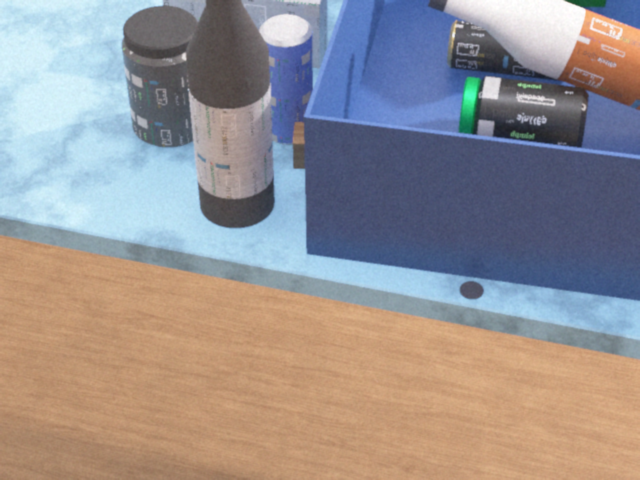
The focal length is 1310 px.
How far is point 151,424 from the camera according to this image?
2.31m

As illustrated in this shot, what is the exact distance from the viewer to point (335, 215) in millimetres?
1228

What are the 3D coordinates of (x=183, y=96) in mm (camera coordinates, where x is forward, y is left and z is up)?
(1340, 139, 147)

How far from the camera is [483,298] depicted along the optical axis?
4.029 feet

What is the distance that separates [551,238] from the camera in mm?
1193

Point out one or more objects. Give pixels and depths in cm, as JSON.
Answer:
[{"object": "jar", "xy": [159, 74], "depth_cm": 131.3}, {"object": "coin", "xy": [471, 290], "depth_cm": 123.3}]

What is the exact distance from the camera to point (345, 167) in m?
1.18

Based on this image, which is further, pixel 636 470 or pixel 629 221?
pixel 636 470

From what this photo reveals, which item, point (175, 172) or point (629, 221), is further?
point (175, 172)

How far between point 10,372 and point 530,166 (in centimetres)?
149.9

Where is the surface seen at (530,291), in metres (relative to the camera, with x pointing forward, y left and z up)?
(1.234, -0.198, -0.048)

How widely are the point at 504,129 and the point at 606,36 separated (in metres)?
0.14

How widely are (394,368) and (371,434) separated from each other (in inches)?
6.19

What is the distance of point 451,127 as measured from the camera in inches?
55.28

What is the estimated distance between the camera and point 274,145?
4.557ft

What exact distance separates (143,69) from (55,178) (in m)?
0.15

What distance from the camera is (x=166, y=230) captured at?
4.254ft

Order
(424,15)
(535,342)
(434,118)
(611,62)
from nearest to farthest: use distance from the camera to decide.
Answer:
(611,62) < (434,118) < (424,15) < (535,342)
